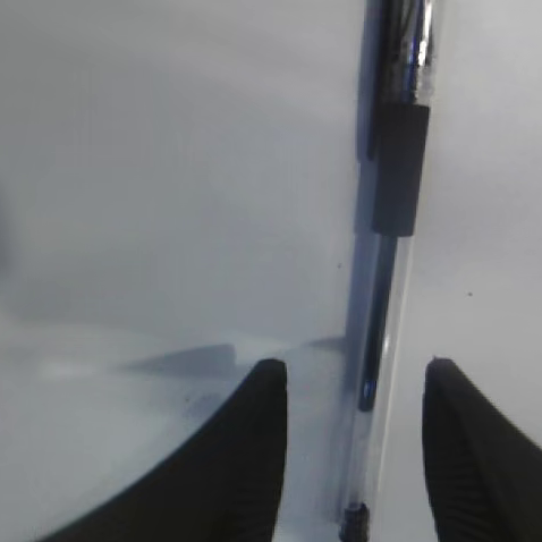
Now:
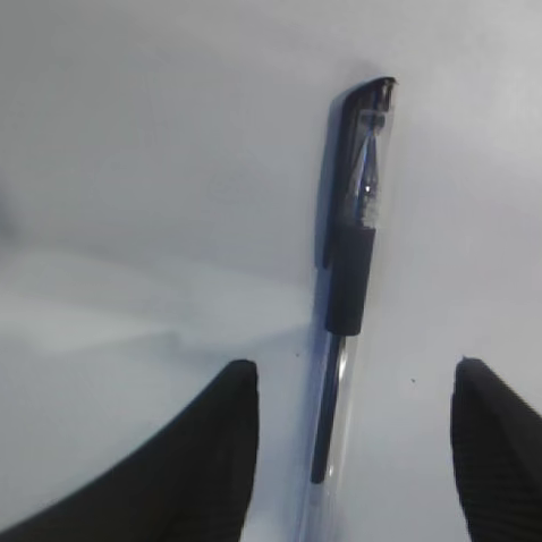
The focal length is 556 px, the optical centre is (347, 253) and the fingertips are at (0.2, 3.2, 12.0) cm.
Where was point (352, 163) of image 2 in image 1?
[402, 24]
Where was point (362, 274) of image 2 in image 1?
[415, 163]
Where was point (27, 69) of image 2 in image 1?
out of view
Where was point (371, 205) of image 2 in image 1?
[425, 78]
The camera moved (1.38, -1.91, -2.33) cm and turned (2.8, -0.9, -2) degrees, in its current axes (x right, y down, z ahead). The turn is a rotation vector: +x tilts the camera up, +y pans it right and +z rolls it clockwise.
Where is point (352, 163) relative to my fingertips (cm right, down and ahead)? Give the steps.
Match in image 1: (402, 24)
Lens distortion: small
Without the rotation = (402, 24) rotated by (-2.8, 0.9, 2) degrees = (417, 57)
Parallax in y = 57 - 163 = -106 px
Pixels from centre = 57 - 253 = -196 px
Depth = (focal length * move down - pixels from centre * move ahead) / parallax = (556 * (-1.91) - (-196) * (-2.33)) / (-106) = (-1061.96 - 456.68) / (-106) = -1518.64 / (-106) = 14.3 cm
Right of the camera = (x - centre x) * depth / focal length = (352 - 347) * 14.3 / 556 = 0.1 cm
Down from the camera = (y - centre y) * depth / focal length = (163 - 253) * 14.3 / 556 = -2.3 cm
From the fingertips = (right, down, depth) - fingertips = (0.1, -2.3, 14.3) - (0.2, 3.2, 12.0) = (-0.1, -5.5, 2.3) cm
Between the fingers? no
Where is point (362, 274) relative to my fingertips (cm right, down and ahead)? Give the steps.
Match in image 1: (415, 163)
Lens distortion: small
Without the rotation = (415, 163) rotated by (-2.8, 0.9, 2) degrees = (426, 193)
Parallax in y = 193 - 274 = -81 px
Pixels from centre = 193 - 253 = -60 px
Depth = (focal length * move down - pixels from centre * move ahead) / parallax = (556 * (-1.91) - (-60) * (-2.33)) / (-81) = (-1061.96 - 139.8) / (-81) = -1201.76 / (-81) = 14.8 cm
Right of the camera = (x - centre x) * depth / focal length = (362 - 347) * 14.8 / 556 = 0.4 cm
Down from the camera = (y - centre y) * depth / focal length = (274 - 253) * 14.8 / 556 = 0.6 cm
From the fingertips = (right, down, depth) - fingertips = (0.4, 0.6, 14.8) - (0.2, 3.2, 12.0) = (0.2, -2.6, 2.8) cm
Between the fingers? no
